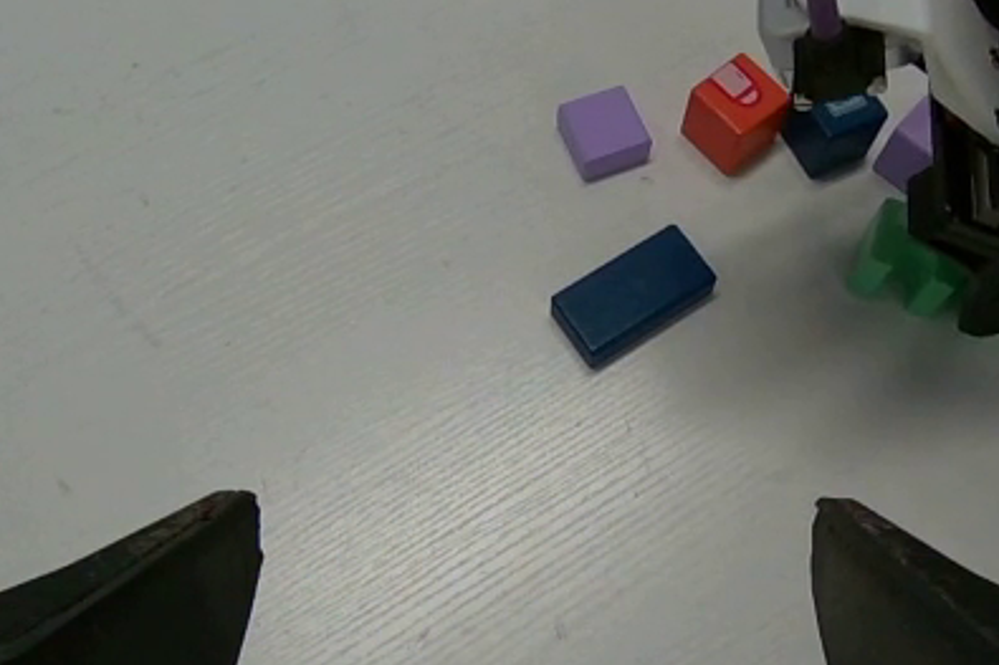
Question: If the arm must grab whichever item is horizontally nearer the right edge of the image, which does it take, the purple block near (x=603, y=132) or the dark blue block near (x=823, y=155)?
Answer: the dark blue block

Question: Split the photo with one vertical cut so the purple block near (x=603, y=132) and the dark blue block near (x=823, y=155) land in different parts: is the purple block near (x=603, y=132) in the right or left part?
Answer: left

